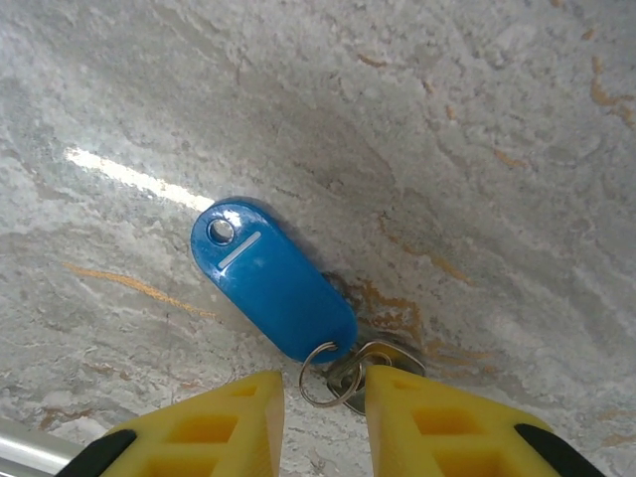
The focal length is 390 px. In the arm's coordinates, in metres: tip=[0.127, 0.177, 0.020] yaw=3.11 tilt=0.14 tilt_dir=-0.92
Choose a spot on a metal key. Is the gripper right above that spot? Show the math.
Metal key: at (390, 356)
Spot straight below the gripper: (325, 368)
Offset right in the picture: about 0.017 m
Offset up in the picture: about 0.002 m
Picture right, in the arm's axes = (cos(yaw), sin(yaw)) = (cos(3.11), sin(3.11)) = (-1.000, 0.032)
Picture up, in the arm's axes = (-sin(yaw), cos(yaw)) = (-0.032, -1.000)
Move = offset right * picture right + offset up * picture up = 0.017 * (-1.000, 0.032) + 0.002 * (-0.032, -1.000) = (-0.017, -0.001) m
Target = tip + move = (0.127, 0.177) + (-0.017, -0.001) = (0.110, 0.176) m
Distance to move = sqrt((-0.017)^2 + (-0.001)^2) = 0.017 m
Lined up (within 0.02 m)? 0.017 < 0.02, so yes
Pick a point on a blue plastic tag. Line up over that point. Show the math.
Blue plastic tag: at (274, 281)
Spot straight below the gripper: (325, 368)
Offset right in the picture: about -0.012 m
Offset up in the picture: about 0.025 m
Picture right, in the arm's axes = (cos(yaw), sin(yaw)) = (cos(3.11), sin(3.11)) = (-1.000, 0.032)
Picture up, in the arm's axes = (-sin(yaw), cos(yaw)) = (-0.032, -1.000)
Move = offset right * picture right + offset up * picture up = -0.012 * (-1.000, 0.032) + 0.025 * (-0.032, -1.000) = (0.011, -0.025) m
Target = tip + move = (0.127, 0.177) + (0.011, -0.025) = (0.138, 0.152) m
Distance to move = sqrt(0.011^2 + (-0.025)^2) = 0.027 m
Lined up already (within 0.02 m)? 0.027 >= 0.02, so no
